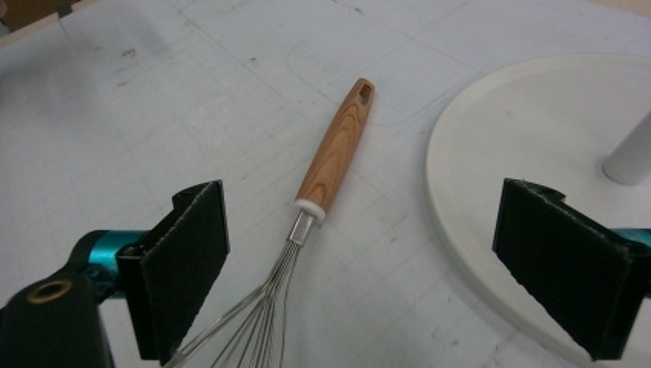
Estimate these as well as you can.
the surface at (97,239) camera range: 7.4 centimeters
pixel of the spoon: Spoon not found
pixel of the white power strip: White power strip not found
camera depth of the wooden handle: 21.2 centimeters
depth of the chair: Not in this picture
